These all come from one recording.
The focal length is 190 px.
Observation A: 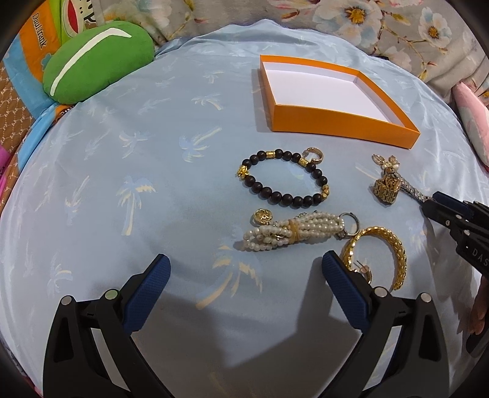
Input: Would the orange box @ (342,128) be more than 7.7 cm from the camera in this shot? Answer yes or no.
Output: yes
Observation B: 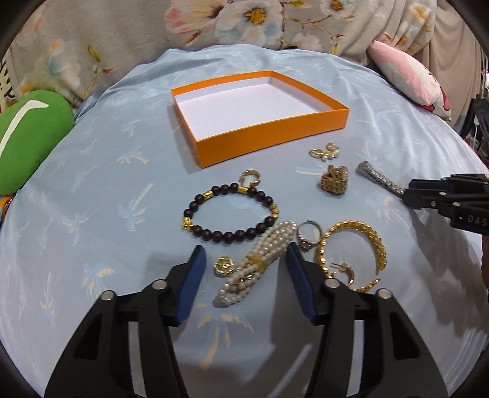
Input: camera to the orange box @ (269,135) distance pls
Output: ~18.2 cm
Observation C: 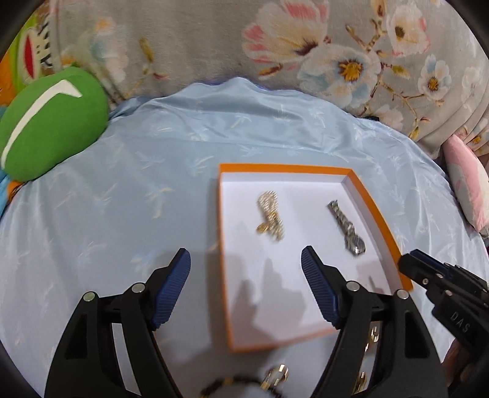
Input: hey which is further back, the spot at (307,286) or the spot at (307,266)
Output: the spot at (307,286)
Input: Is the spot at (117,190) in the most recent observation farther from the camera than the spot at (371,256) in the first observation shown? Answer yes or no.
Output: yes
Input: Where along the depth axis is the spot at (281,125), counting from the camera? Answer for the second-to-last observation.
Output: ~17.9 cm
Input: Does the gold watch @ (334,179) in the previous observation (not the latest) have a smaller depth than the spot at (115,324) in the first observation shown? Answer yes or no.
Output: no
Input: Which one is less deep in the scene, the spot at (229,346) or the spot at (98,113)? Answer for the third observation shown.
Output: the spot at (229,346)
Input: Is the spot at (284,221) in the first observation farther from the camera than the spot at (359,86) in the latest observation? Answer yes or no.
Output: no
